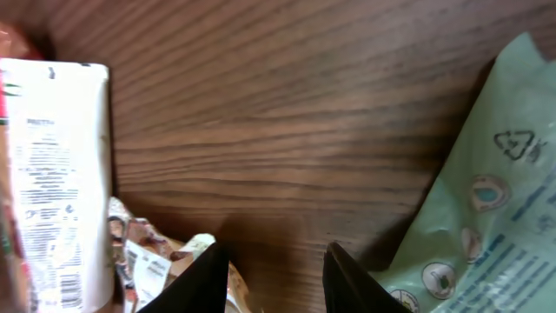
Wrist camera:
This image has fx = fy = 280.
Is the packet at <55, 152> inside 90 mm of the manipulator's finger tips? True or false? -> false
